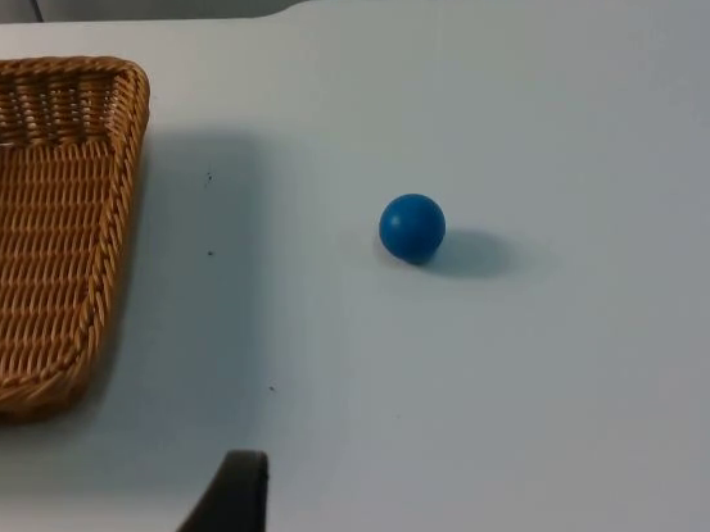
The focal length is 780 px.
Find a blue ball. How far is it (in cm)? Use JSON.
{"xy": [411, 223], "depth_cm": 49.6}
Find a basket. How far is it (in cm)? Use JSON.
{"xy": [14, 153], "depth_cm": 59.5}
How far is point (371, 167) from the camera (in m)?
0.590
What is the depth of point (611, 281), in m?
0.506
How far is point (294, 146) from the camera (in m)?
0.610
